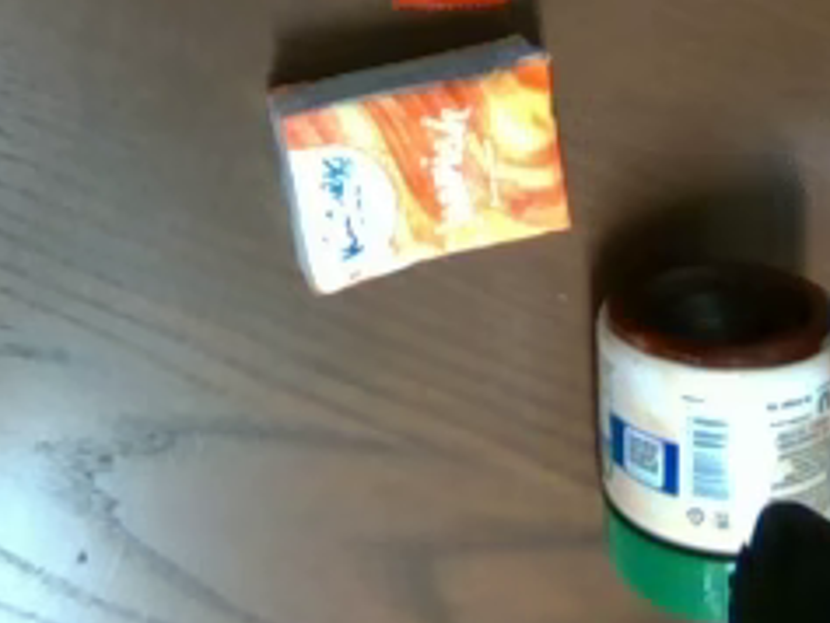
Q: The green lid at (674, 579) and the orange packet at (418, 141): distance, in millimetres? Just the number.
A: 148
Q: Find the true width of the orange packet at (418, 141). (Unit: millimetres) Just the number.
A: 71
